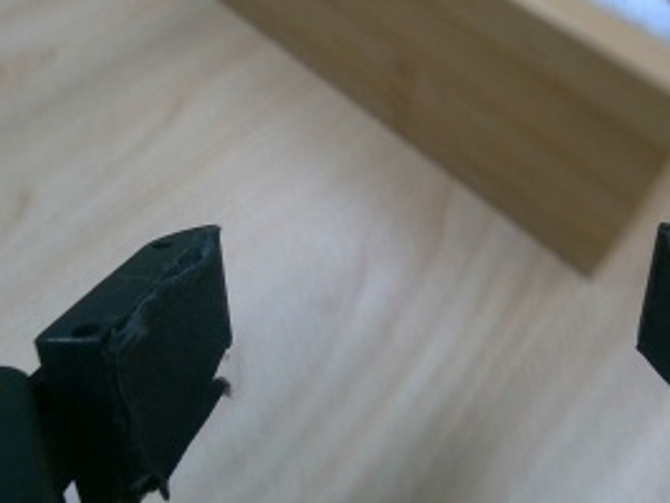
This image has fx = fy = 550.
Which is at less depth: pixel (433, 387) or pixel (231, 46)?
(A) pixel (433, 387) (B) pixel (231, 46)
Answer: (A) pixel (433, 387)
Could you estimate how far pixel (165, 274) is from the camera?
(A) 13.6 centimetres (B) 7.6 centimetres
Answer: (B) 7.6 centimetres
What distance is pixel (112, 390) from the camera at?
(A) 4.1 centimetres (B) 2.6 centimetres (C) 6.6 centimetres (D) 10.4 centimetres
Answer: (C) 6.6 centimetres
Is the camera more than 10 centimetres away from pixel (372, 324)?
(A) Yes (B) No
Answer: (A) Yes
